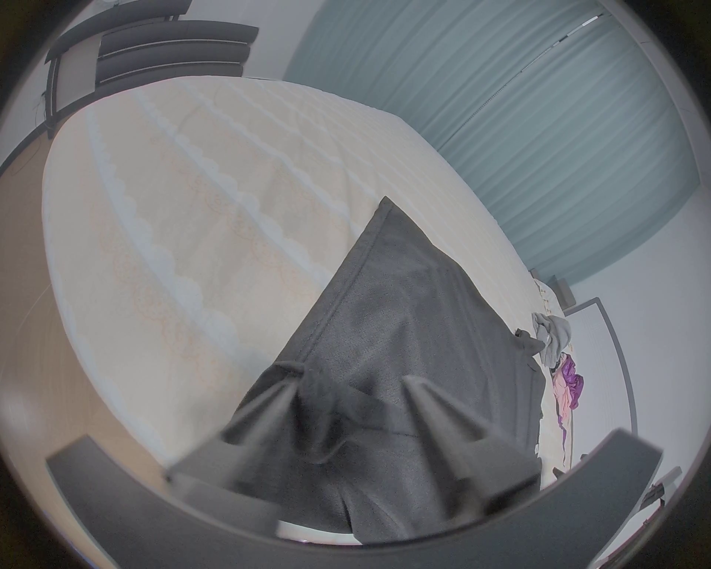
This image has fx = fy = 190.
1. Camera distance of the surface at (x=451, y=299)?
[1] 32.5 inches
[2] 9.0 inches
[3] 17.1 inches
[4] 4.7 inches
[2] 9.0 inches
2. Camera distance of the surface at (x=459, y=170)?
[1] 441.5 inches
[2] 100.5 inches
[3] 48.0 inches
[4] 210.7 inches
[3] 48.0 inches
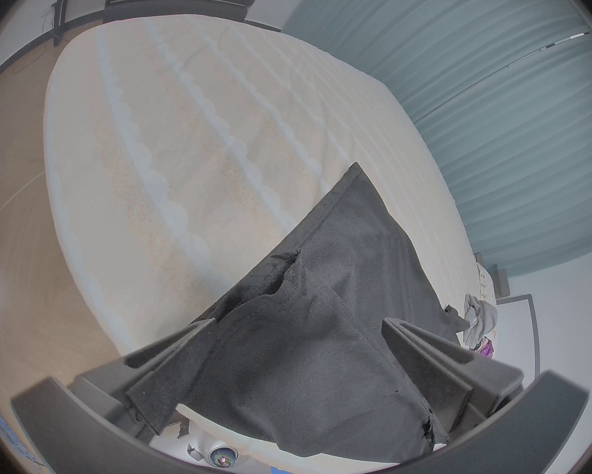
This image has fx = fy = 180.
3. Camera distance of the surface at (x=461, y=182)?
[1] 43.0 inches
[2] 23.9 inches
[1] 43.0 inches
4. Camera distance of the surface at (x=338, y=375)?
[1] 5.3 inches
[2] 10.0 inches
[1] 5.3 inches
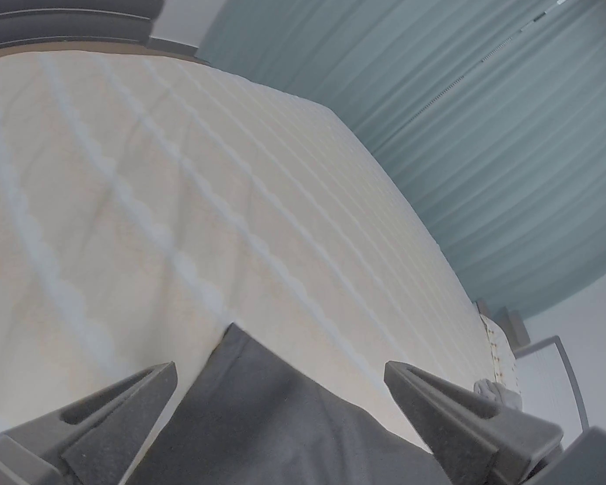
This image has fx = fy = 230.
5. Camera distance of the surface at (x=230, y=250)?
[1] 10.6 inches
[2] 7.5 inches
[2] 7.5 inches
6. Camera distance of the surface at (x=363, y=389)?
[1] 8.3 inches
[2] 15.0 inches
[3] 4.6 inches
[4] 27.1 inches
[1] 8.3 inches
